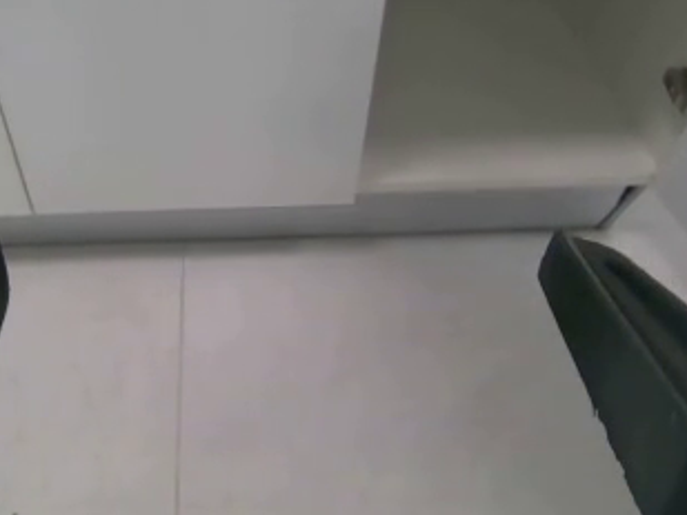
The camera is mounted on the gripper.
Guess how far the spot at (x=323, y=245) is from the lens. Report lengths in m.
The depth is 0.98 m.
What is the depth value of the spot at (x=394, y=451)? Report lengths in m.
It's roughly 0.80 m from the lens.
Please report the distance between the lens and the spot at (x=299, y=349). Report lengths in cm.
The camera is 87 cm from the spot at (x=299, y=349).
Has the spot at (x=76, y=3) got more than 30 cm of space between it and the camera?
Yes.
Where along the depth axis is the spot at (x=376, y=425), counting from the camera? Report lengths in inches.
That's 32 in.
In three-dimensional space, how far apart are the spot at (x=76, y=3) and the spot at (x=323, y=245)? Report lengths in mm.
I'd say 456 mm.
